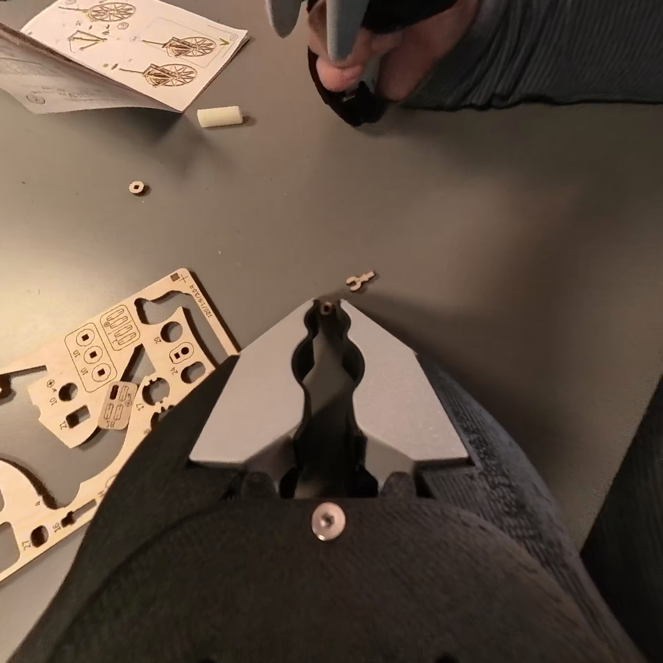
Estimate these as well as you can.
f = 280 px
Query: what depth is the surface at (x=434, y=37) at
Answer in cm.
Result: 15.1 cm, roughly.
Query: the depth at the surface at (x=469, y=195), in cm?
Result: Roughly 17.4 cm.
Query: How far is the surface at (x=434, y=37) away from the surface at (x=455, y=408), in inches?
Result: 7.8 in
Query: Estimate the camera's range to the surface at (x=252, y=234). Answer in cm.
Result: Depth: 16.8 cm.
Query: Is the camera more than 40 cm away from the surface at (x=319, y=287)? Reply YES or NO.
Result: NO
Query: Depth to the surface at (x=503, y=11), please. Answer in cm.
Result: Roughly 14.4 cm.
